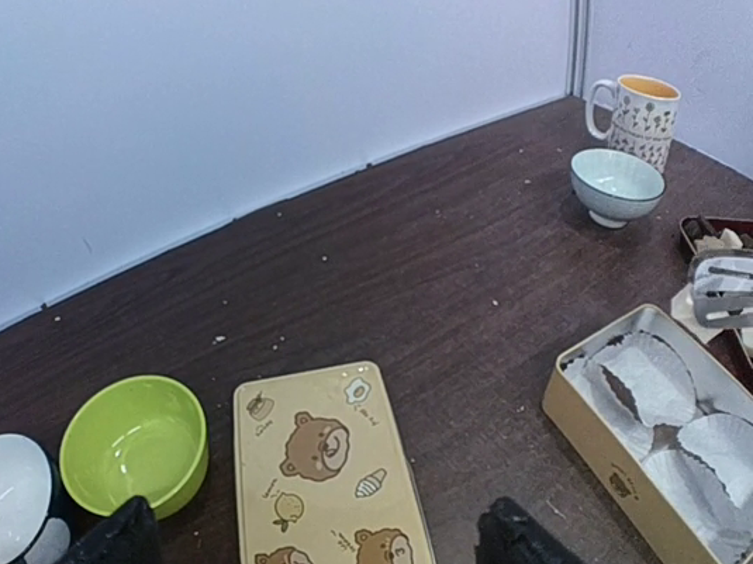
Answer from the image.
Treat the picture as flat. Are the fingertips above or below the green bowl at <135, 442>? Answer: below
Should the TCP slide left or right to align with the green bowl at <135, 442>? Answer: left
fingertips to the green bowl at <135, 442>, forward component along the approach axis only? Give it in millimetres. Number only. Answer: 192
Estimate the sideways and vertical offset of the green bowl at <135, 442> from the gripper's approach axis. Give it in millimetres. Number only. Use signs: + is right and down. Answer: [-143, 166]
